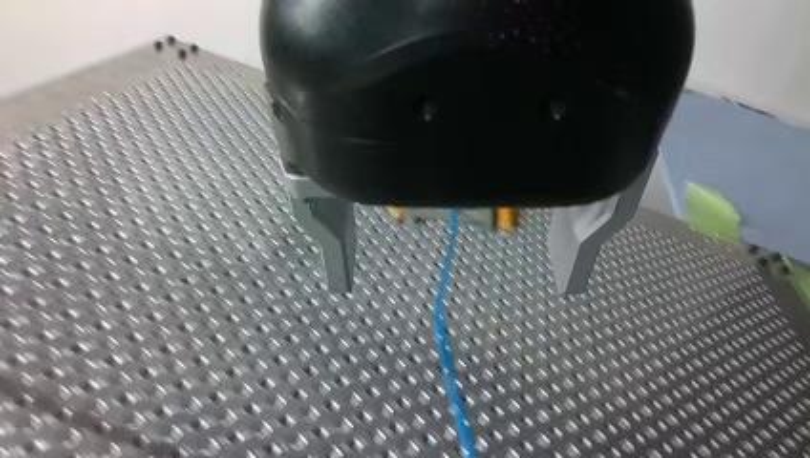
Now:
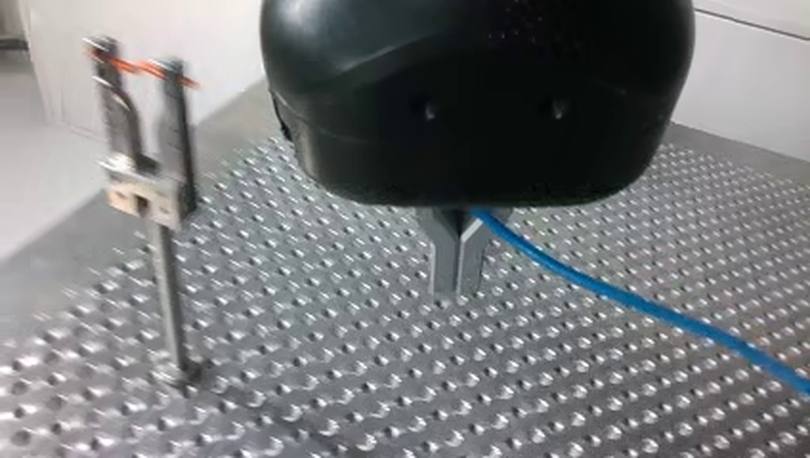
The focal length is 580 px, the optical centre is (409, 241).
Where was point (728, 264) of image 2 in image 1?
[484, 260]
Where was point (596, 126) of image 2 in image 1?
on the gripper
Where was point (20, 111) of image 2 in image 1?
out of view
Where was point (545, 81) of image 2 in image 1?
on the gripper
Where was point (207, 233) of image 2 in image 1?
out of view
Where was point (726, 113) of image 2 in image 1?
hidden
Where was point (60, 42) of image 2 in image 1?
out of view
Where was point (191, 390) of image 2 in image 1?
out of view
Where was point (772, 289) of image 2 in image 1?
[517, 281]
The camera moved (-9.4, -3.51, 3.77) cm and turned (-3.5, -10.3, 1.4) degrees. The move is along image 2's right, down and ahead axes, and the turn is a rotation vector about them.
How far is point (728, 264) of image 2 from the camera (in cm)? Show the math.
In image 1: (484, 260)
Lens distortion: small
Corrected for the turn = (484, 260) rotated by (3.5, 10.3, -1.4) degrees = (594, 221)
Disparity in x = 594 - 728 = -134 px
Pixels from centre = 594 - 409 = 185 px
Depth = (focal length * move right - pixels from centre * move ahead) / disparity = (580 * (-9.4) - 185 * 3.77) / (-134) = (-5452 - 697.45) / (-134) = -6149.45 / (-134) = 45.9 cm
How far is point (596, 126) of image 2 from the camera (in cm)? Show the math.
In image 1: it moves with the camera, so can't triangulate
Estimated depth ~ 8.4 cm
